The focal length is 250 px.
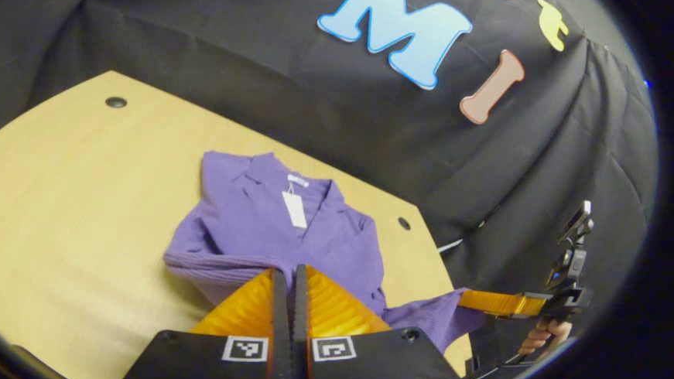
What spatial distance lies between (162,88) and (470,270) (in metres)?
1.427

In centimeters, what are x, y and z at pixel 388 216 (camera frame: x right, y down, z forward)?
(16.3, 9.9, 76.9)

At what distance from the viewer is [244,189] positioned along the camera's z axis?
1.561 feet

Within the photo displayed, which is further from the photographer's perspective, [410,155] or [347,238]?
[410,155]

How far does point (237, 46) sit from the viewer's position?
0.542m

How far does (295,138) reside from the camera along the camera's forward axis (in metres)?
0.751

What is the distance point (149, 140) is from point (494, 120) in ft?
3.510

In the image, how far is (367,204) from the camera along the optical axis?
749 millimetres

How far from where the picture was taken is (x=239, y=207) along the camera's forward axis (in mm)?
412

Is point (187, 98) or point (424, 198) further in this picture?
point (424, 198)

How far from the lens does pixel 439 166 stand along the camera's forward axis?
878 mm

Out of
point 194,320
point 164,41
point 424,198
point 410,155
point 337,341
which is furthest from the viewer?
point 424,198

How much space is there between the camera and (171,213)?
34.6 cm

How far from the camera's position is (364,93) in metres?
0.668

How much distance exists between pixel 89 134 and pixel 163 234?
321mm

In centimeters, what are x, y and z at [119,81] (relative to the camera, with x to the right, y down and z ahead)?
(-64.7, -36.4, 46.1)

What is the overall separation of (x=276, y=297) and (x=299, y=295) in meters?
0.012

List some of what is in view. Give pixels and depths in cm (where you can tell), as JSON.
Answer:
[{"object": "pale wooden table", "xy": [49, 206]}, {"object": "white tag", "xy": [294, 209], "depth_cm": 53.1}, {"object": "garment", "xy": [268, 233], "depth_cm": 41.7}]
